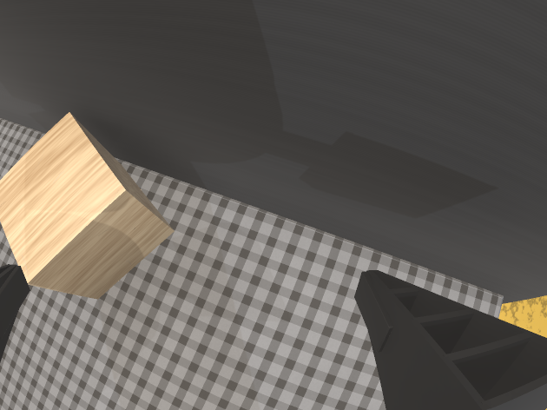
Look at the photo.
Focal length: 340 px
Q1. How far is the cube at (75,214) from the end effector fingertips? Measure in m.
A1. 0.058 m

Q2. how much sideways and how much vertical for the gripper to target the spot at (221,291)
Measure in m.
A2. right: 0.009 m / down: 0.049 m

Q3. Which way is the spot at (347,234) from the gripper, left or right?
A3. right

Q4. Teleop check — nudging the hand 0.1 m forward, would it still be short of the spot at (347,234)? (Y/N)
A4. N

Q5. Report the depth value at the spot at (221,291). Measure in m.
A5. 0.149 m

